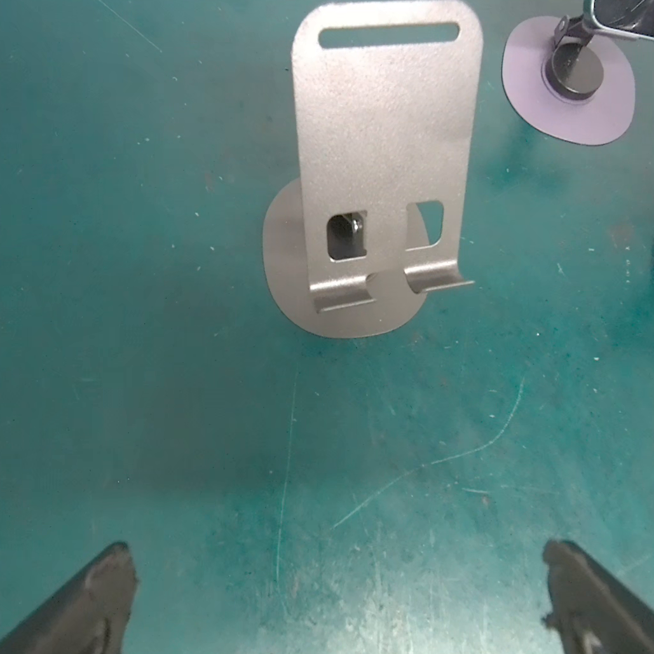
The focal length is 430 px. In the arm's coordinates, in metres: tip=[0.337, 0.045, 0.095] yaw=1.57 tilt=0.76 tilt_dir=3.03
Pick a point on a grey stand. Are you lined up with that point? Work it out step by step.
Grey stand: at (353, 264)
Going straight down, the gripper lands at: (312, 526)
Error right in the picture ≈ 0.010 m
Error up in the picture ≈ 0.086 m
Picture right, in the arm's axes = (cos(yaw), sin(yaw)) = (cos(1.57), sin(1.57)) = (0.001, 1.000)
Picture up, in the arm's axes = (-sin(yaw), cos(yaw)) = (-1.000, 0.001)
Move = error right · picture right + error up · picture up = 0.010 · (0.001, 1.000) + 0.086 · (-1.000, 0.001) = (-0.086, 0.010) m
Goal = tip + move = (0.337, 0.045) + (-0.086, 0.010) = (0.251, 0.055) m
Length of the move = √((-0.086)² + 0.010²) = 0.087 m
Lined up (within 0.02 m)? 0.087 ≥ 0.02, so no
